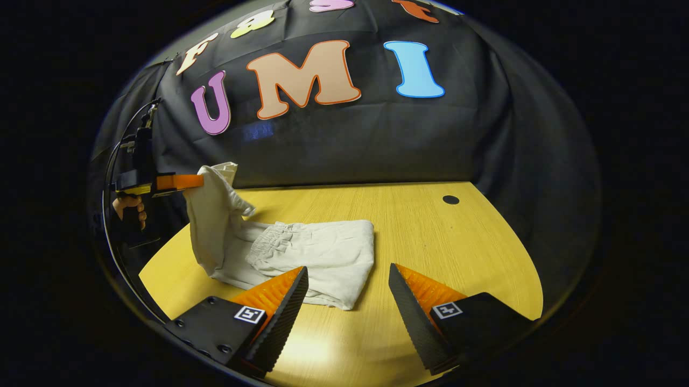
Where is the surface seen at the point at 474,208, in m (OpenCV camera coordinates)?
(0.384, 0.035, 0.405)

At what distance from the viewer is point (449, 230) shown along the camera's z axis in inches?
14.03

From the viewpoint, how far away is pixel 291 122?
1.737 ft

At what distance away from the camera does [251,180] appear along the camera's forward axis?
0.71m

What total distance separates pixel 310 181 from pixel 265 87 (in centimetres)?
46.2

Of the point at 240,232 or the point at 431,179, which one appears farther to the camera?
the point at 431,179

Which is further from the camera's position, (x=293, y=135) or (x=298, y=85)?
(x=293, y=135)

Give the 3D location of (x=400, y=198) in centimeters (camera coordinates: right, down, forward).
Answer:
(17.5, 0.2, 52.7)

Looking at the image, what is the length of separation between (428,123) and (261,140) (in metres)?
0.61

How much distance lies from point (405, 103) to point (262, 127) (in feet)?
1.68

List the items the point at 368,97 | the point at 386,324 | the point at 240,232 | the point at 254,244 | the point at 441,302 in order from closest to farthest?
the point at 441,302, the point at 386,324, the point at 254,244, the point at 240,232, the point at 368,97

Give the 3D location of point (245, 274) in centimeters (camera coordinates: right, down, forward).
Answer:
(-21.3, 18.5, 28.8)

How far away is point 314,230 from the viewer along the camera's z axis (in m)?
0.40

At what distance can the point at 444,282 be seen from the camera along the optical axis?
23.5cm

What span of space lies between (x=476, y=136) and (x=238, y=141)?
931 mm

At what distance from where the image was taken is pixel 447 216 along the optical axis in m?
0.40

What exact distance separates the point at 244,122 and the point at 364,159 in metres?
0.50

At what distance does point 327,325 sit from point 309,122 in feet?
2.04

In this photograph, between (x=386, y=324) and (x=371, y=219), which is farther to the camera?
(x=371, y=219)

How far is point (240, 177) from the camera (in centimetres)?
70.5

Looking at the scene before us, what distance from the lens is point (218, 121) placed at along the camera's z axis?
501mm

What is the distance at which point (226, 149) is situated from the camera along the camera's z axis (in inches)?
23.74

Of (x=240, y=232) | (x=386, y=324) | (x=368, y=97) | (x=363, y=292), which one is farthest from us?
(x=368, y=97)
